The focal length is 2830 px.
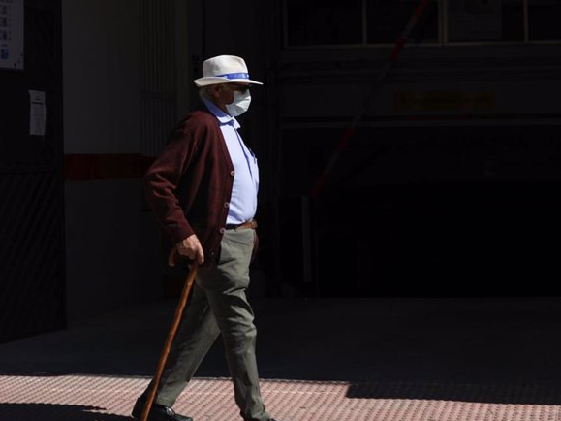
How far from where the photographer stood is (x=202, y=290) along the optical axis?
1423 cm

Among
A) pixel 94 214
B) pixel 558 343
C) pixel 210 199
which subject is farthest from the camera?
pixel 94 214

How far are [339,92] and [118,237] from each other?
12.3 metres

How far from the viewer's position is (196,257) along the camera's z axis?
44.3 feet

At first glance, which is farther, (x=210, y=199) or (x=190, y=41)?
(x=190, y=41)

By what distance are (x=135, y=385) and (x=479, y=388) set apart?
2.08 meters

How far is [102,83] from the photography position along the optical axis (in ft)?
82.2

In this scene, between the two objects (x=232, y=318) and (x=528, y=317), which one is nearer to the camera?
(x=232, y=318)

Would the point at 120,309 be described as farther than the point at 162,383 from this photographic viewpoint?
Yes

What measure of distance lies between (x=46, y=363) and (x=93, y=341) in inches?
79.8

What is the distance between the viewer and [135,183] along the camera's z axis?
2632cm

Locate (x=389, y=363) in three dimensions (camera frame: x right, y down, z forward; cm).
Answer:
(73, 102, 1896)

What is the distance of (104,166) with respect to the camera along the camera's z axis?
24.9m

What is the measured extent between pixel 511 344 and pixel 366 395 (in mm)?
4100

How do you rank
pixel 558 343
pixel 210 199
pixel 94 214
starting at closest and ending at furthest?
pixel 210 199 → pixel 558 343 → pixel 94 214

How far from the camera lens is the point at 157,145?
1109 inches

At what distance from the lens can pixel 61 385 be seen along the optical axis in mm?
17260

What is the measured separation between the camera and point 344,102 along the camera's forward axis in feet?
123

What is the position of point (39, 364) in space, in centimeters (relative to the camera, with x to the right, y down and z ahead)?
(-163, 104, 1909)

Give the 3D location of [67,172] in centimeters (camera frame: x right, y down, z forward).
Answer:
(-178, -32, 2361)

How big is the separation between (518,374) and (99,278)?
301 inches

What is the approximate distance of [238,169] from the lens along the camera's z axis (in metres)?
14.1

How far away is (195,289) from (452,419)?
162cm
